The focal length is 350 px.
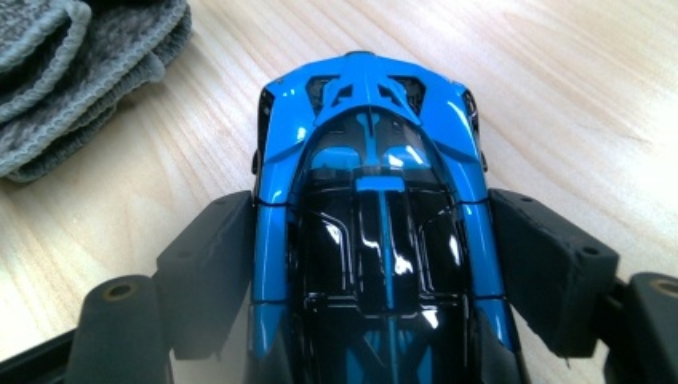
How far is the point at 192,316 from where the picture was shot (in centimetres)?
6.1

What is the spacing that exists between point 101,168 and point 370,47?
4.50 inches

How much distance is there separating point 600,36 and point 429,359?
163mm

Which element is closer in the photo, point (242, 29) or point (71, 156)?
point (71, 156)

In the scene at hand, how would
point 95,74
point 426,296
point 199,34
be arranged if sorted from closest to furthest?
point 426,296
point 95,74
point 199,34

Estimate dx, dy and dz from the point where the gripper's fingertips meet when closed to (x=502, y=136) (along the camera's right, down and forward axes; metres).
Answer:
(0.052, -0.027, 0.016)

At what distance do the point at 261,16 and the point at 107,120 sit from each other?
7.8 cm

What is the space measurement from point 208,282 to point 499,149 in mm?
109

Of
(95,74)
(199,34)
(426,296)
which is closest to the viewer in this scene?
(426,296)

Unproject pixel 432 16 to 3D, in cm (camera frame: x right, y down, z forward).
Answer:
(4.2, -7.9, 15.6)

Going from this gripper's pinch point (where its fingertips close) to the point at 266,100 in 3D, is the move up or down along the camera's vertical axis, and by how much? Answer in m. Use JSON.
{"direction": "up", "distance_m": 0.034}

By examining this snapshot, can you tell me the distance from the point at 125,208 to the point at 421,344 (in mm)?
103

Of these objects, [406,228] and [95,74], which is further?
[95,74]

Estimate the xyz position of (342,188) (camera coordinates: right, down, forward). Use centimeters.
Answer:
(0.1, -0.1, 7.6)

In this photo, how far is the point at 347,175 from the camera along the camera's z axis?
83 millimetres

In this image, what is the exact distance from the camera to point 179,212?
4.57 inches

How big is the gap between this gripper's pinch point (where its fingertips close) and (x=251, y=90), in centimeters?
6.9

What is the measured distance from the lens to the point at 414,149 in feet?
0.320

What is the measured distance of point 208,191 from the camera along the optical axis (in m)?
0.119

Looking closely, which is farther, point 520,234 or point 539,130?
point 539,130

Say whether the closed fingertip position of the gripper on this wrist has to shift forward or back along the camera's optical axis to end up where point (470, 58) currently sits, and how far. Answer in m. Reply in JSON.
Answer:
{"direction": "forward", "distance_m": 0.033}

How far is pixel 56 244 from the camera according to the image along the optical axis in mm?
111

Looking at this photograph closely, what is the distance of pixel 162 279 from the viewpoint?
60 mm

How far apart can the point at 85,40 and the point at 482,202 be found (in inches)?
5.51

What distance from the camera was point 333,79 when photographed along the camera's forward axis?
11.3 cm

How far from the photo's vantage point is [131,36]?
0.122 metres

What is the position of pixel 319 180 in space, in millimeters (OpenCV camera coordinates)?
(-5, -3, 85)
